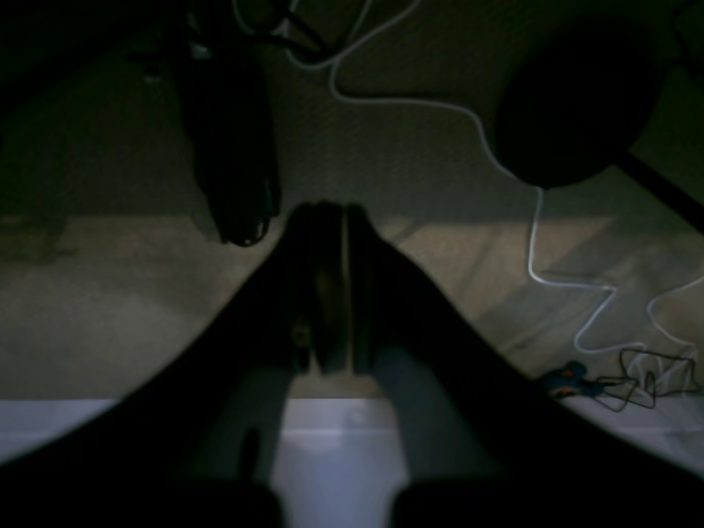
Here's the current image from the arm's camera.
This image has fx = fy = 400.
How far apart, point to point, are the surface at <355, 35> and the surface at <581, 350>? In cm, please. 78.1 cm
whether the surface at <587, 245> is farther from the viewer than the surface at <581, 350>
(yes/no) no
What's the depth to the surface at <493, 70>? In cm, please. 48.6 cm
